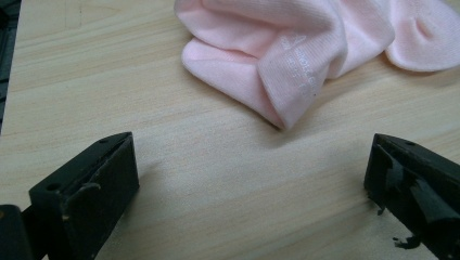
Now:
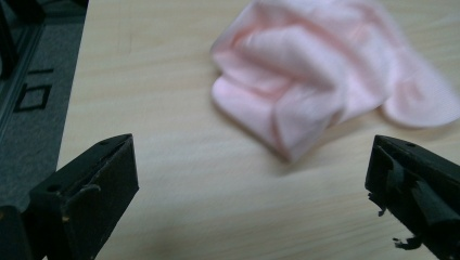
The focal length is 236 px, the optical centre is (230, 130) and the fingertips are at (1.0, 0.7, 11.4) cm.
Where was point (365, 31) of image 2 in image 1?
out of view
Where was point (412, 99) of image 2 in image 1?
[421, 37]
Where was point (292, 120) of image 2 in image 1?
[281, 76]
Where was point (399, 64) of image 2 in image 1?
[401, 0]
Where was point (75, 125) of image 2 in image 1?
[17, 116]
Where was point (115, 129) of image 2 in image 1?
[69, 116]
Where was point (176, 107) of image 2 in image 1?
[142, 82]
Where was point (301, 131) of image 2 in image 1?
[293, 88]
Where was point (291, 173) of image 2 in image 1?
[287, 143]
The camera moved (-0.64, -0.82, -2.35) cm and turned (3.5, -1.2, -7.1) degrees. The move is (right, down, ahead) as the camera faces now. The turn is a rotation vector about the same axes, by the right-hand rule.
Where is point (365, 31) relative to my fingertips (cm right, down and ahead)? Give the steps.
Same point in image 1: out of view, so can't triangulate
Depth by eye ≈ 18.4 cm
Right of the camera ≈ 10.7 cm
Down from the camera ≈ -7.8 cm
From the fingertips = (right, down, depth) - fingertips = (10.7, -7.8, 18.4) - (1.0, 0.7, 11.4) = (9.7, -8.5, 7.0) cm
Would closing now pinch that exact spot? no
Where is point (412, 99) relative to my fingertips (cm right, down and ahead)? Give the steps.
Same point in image 1: (421, 37)
Lens distortion: small
Corrected for the turn = (421, 37) rotated by (-3.5, 1.2, 7.1) degrees = (435, 76)
Parallax in x = 435 - 412 = 23 px
Pixels from centre = 435 - 230 = 205 px
Depth = (focal length · move right - pixels from centre · move ahead) / parallax = (236 · (-0.64) - 205 · (-2.35)) / 23 = (-151.04 - (-481.75)) / 23 = 330.71 / 23 = 14.4 cm
Right of the camera ≈ 11.3 cm
Down from the camera ≈ -1.9 cm
From the fingertips = (right, down, depth) - fingertips = (11.3, -1.9, 14.4) - (1.0, 0.7, 11.4) = (10.3, -2.6, 3.0) cm
Would closing now pinch that exact spot? no
